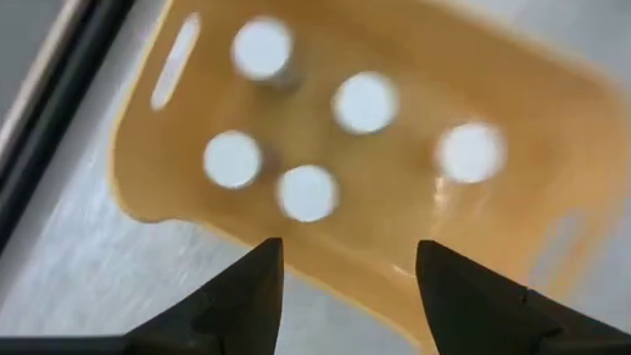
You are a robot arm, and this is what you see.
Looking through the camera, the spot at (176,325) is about 61 millimetres away.
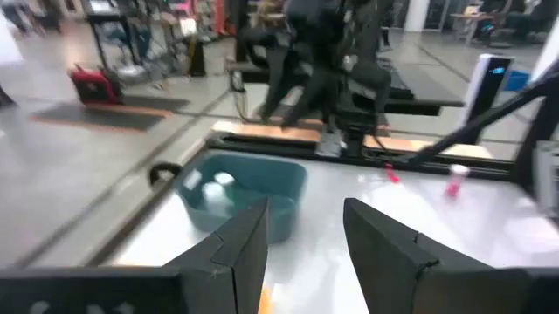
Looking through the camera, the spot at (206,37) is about 4747 millimetres away.
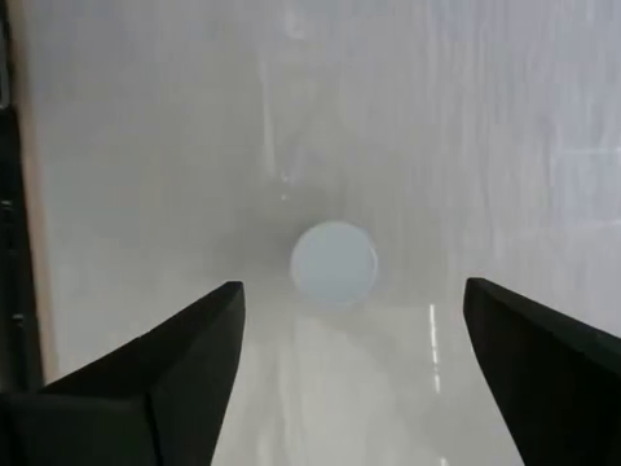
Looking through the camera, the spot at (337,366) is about 186 millimetres away.
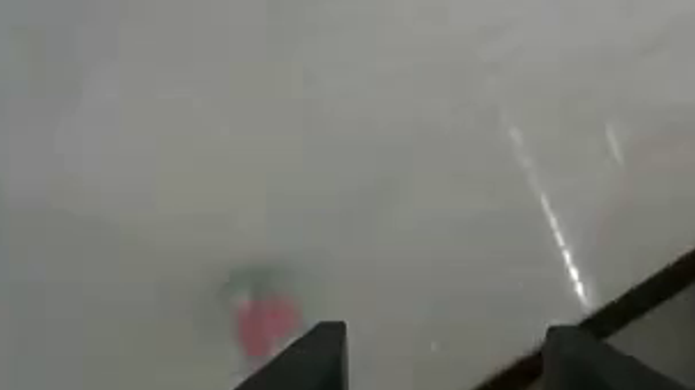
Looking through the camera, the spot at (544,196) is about 263 millimetres away.
